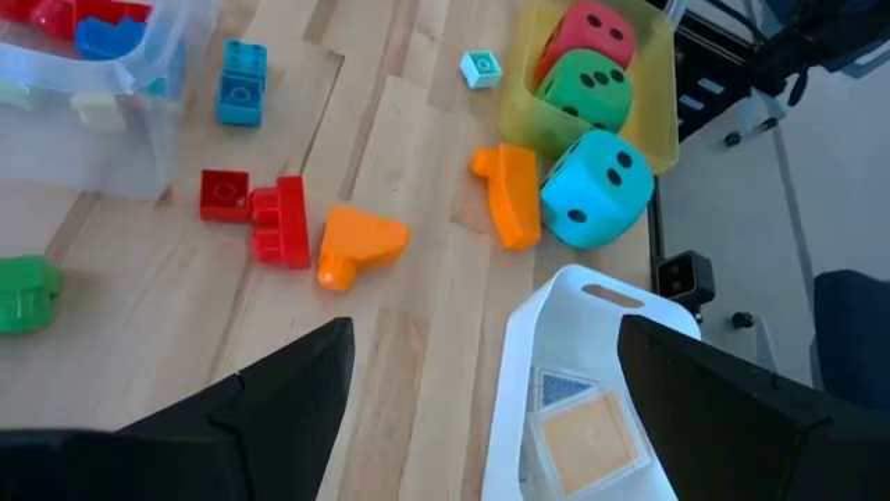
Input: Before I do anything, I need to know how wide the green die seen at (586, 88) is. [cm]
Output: 8
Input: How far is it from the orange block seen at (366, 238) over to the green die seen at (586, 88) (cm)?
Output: 25
